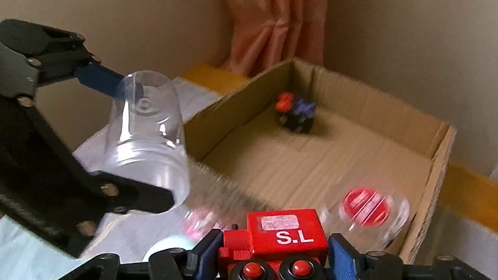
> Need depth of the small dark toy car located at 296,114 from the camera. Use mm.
393 millimeters
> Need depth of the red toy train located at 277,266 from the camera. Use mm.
124 millimeters
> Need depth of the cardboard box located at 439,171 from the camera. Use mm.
297 millimeters
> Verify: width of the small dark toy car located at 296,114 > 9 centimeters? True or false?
false
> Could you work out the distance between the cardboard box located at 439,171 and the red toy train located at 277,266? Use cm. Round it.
24 centimeters
